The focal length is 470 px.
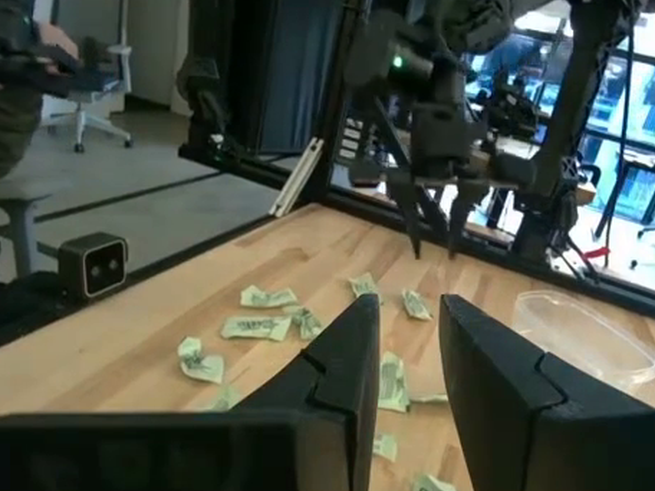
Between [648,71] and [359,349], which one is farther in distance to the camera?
[648,71]

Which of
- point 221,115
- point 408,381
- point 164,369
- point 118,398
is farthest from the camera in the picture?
point 221,115

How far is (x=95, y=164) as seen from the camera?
3156 mm

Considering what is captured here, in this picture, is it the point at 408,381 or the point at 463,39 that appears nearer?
the point at 408,381

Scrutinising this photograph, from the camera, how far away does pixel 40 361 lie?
13.91 inches

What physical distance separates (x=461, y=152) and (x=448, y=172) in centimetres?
2.5

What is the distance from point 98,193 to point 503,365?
2.955 metres

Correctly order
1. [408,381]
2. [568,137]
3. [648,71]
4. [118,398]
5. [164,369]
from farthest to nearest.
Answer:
[648,71], [568,137], [408,381], [164,369], [118,398]

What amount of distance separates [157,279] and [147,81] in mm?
4265

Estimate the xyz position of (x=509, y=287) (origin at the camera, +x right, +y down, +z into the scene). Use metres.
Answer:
(0.250, 0.058, 0.624)

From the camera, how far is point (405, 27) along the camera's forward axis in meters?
0.435

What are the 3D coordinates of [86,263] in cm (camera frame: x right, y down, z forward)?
(-19.5, 1.5, 40.3)

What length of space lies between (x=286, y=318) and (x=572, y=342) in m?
0.299

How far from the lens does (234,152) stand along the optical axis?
889 millimetres

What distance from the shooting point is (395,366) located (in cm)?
40.8

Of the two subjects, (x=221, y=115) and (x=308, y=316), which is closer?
(x=308, y=316)

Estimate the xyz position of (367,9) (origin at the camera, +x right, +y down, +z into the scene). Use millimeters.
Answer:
(58, -343, 673)

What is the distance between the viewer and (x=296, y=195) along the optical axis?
733 mm

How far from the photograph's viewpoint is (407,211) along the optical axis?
18.36 inches

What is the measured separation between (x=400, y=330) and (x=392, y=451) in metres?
0.167

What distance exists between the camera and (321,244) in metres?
0.638

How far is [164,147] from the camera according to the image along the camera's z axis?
3.832m

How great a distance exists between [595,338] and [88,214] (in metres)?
2.480
